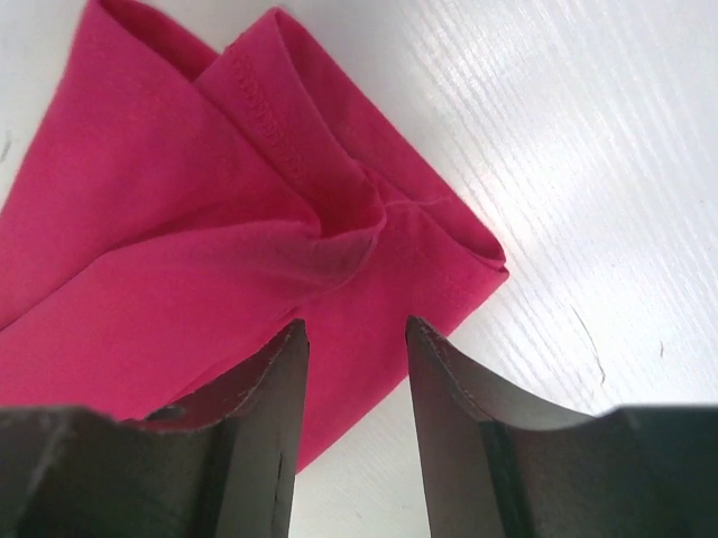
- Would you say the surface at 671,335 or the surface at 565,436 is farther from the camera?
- the surface at 671,335
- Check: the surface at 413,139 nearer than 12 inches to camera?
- yep
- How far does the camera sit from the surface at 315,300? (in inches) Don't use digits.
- seven inches
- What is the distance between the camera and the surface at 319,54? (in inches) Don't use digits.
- six inches
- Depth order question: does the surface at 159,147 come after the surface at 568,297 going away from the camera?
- nope
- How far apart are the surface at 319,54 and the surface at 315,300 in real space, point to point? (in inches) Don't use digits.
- four inches
